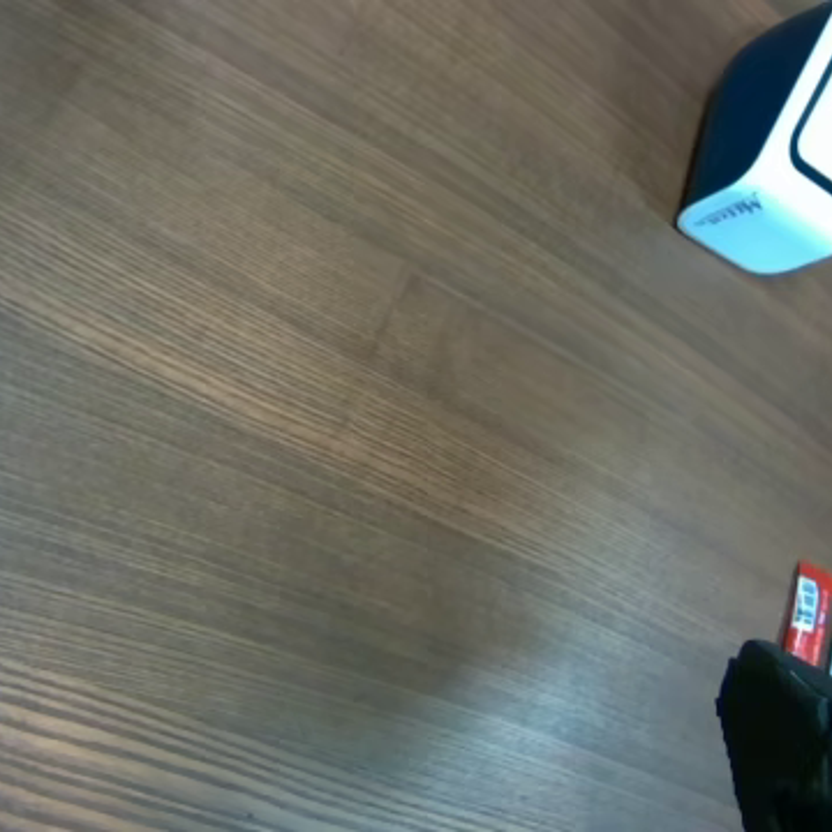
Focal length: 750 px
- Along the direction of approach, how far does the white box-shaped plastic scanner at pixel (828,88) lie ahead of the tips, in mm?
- 334 mm
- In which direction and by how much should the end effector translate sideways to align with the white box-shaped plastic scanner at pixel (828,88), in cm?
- right: 23.6 cm
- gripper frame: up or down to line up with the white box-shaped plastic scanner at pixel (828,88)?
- up
